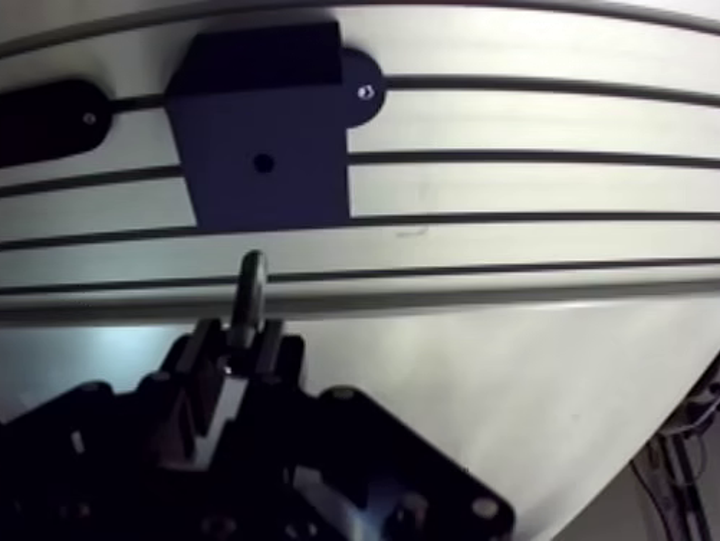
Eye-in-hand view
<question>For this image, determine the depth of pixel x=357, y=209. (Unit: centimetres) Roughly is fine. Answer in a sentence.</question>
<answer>From the viewpoint of this photo, pixel x=357, y=209 is 35 cm away.</answer>
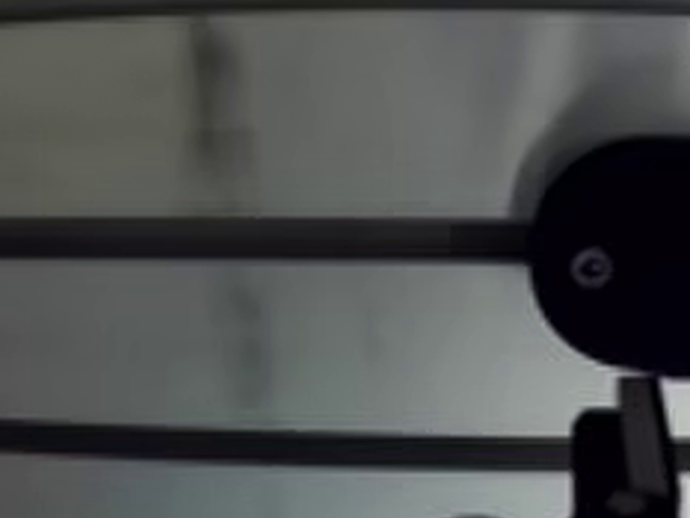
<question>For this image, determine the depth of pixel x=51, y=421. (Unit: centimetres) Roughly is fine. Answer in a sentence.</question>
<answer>From the viewpoint of this photo, pixel x=51, y=421 is 26 cm away.</answer>
